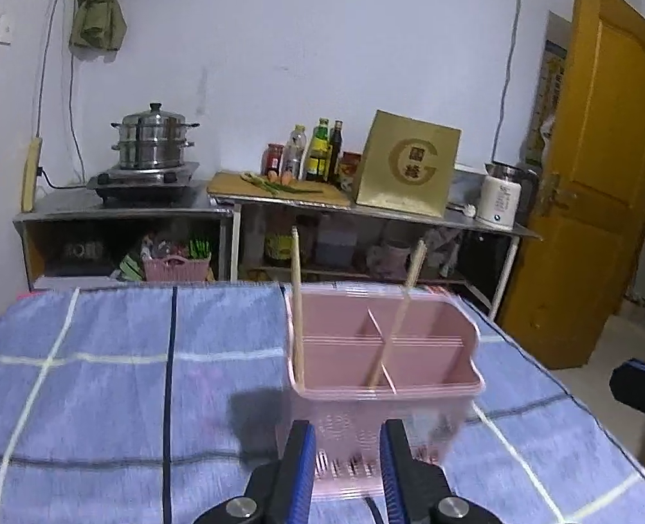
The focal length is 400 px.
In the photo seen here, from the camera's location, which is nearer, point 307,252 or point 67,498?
point 67,498

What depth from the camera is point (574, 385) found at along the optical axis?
169.8 cm

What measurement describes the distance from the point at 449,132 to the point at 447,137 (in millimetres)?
19

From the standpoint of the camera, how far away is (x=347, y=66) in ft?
4.934

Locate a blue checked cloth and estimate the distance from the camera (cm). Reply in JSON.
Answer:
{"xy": [99, 395], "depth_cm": 34.7}

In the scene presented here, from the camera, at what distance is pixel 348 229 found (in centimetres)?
160.6

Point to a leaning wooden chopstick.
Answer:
(413,270)

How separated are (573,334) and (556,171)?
2.983 feet

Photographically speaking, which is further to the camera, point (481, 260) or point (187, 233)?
point (481, 260)

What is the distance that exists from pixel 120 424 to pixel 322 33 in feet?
5.193

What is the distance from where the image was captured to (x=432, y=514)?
0.219ft

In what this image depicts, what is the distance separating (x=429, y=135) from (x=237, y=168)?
78.5cm

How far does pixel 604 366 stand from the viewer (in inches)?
75.77

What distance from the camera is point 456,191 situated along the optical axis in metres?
1.530

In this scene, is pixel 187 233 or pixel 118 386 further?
pixel 187 233

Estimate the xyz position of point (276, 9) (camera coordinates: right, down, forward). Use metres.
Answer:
(-0.201, -1.044, 1.375)

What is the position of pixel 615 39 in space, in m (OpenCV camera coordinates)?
(1.211, -1.054, 1.164)

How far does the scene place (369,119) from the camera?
5.233 ft

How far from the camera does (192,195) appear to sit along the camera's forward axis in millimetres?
1243
